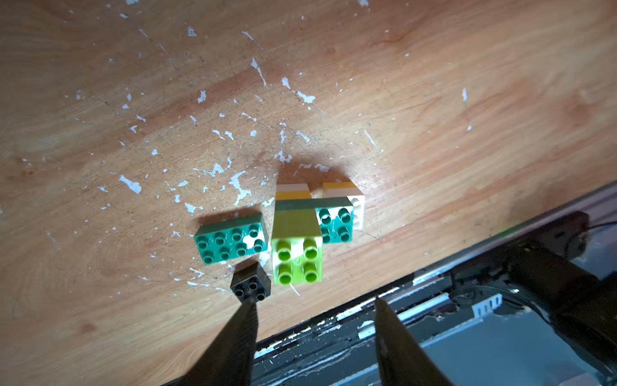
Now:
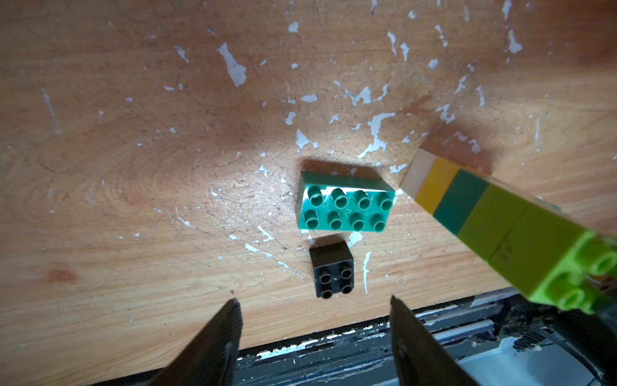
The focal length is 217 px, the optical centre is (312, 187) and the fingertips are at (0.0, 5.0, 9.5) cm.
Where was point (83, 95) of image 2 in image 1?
[64, 226]
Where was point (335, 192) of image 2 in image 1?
[215, 235]
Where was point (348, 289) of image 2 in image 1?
[261, 297]
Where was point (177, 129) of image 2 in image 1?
[116, 227]
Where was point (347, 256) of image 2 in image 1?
[256, 272]
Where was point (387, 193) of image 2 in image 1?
[252, 225]
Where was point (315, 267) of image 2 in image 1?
[232, 286]
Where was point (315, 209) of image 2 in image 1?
[209, 250]
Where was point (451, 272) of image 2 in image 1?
[367, 262]
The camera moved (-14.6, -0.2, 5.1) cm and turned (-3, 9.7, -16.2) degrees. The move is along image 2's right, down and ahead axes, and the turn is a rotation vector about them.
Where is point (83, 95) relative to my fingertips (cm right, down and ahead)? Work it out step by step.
Same point in image 1: (64, 226)
Lens distortion: small
Without the rotation = (64, 226) rotated by (3, -9.7, 16.2) degrees = (-42, 128)
Disparity in x = -42 - 83 = -125 px
Pixels from centre = -42 - 312 = -354 px
Depth = (focal length * move right - pixels from centre * move ahead) / disparity = (217 * (-14.6) - (-354) * 5.1) / (-125) = (-3168.2 - (-1805.4)) / (-125) = -1362.8 / (-125) = 10.9 cm
Right of the camera ≈ -11.5 cm
Down from the camera ≈ -4.4 cm
From the fingertips = (right, down, depth) - fingertips = (-11.5, -4.4, 10.9) - (0.0, 5.0, 9.5) = (-11.5, -9.4, 1.4) cm
Would the fingertips close on that exact spot? no
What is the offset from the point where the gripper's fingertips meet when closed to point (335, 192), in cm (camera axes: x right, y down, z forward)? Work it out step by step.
Same point in image 1: (215, 235)
Lens distortion: small
Without the rotation = (215, 235) rotated by (3, -9.7, 16.2) degrees = (159, 191)
Disparity in x = 159 - 335 = -176 px
Pixels from centre = 159 - 312 = -153 px
Depth = (focal length * move right - pixels from centre * move ahead) / disparity = (217 * (-14.6) - (-153) * 5.1) / (-176) = (-3168.2 - (-780.3)) / (-176) = -2387.9 / (-176) = 13.6 cm
Right of the camera = (x - centre x) * depth / focal length = (335 - 312) * 13.6 / 217 = 1.4 cm
Down from the camera = (y - centre y) * depth / focal length = (192 - 187) * 13.6 / 217 = 0.3 cm
From the fingertips = (right, down, depth) - fingertips = (1.4, 0.3, 13.6) - (0.0, 5.0, 9.5) = (1.4, -4.7, 4.1) cm
Would the fingertips close on that exact spot? no
